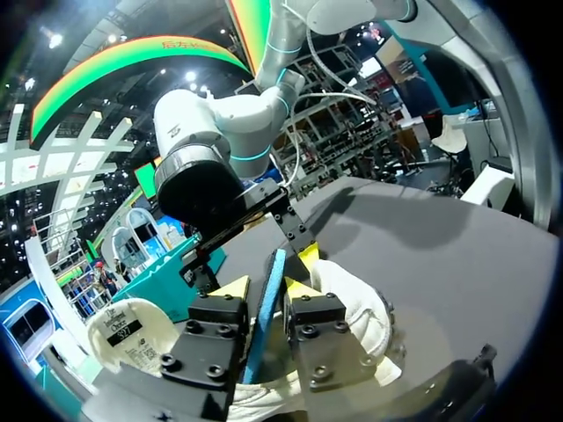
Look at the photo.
Check the photo: how much farther is the point at (426, 133) than the point at (190, 106) (cm)? Leave out the unit.
261.7
Does the point at (332, 168) appear deeper in the image than the point at (221, 323)?
yes
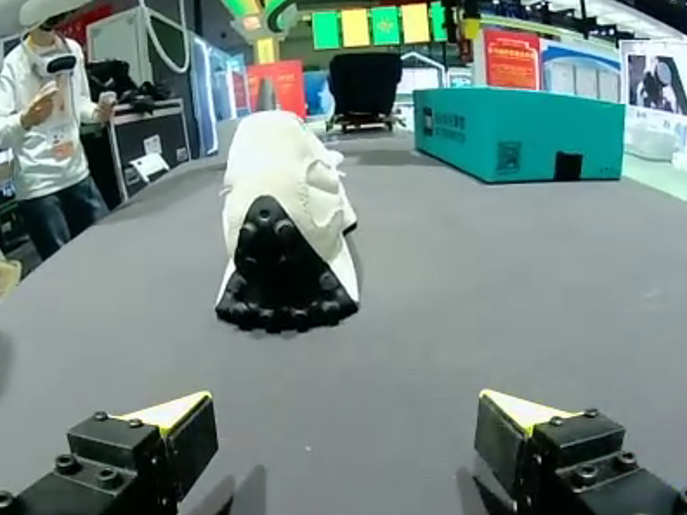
Check the photo: how much farther is the point at (528, 26) than the point at (391, 340) (cm)? Leave out the unit.
569.5
Does the point at (144, 96) appear deeper in the image than the point at (66, 283)?
yes
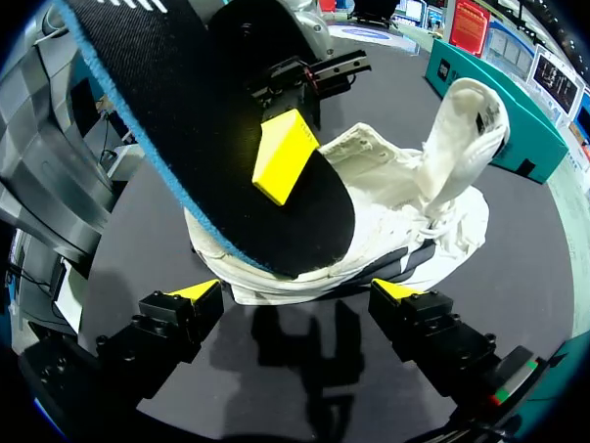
Does the point at (314, 319) appear deeper in the image than the point at (393, 88)?
no
